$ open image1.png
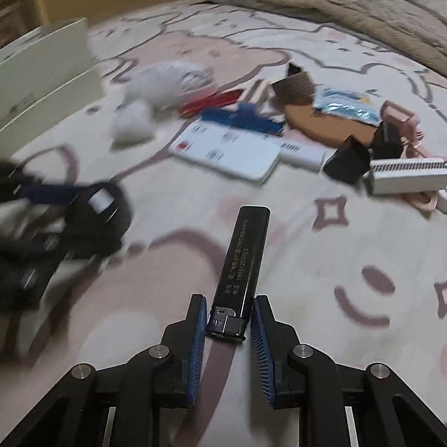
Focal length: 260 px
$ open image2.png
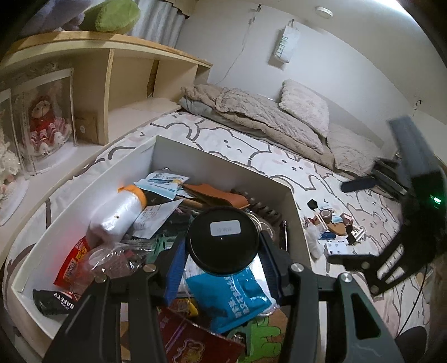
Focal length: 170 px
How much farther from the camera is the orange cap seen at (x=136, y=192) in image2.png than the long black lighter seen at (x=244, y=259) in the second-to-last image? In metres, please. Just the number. 0.078
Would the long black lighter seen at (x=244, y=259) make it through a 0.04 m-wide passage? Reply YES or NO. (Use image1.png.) YES
